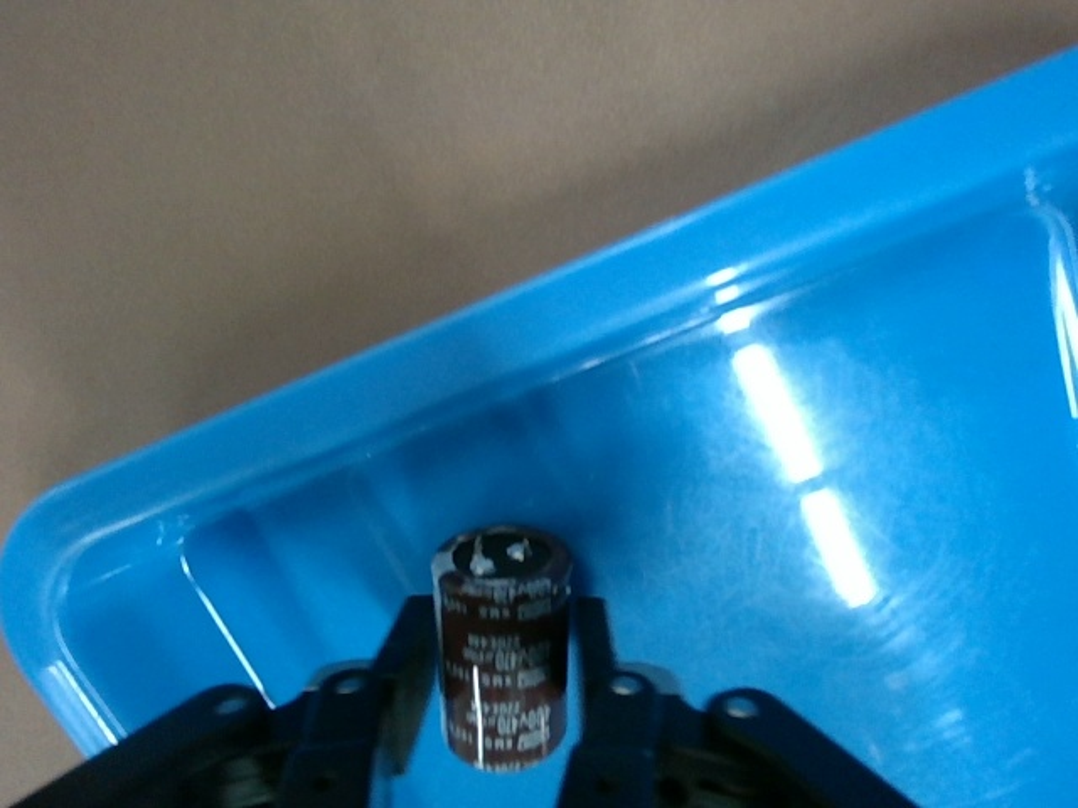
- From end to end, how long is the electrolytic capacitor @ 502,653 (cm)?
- 5.1 centimeters
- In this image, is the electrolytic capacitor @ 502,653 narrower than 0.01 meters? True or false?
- False
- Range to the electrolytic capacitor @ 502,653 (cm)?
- 13.1 centimeters
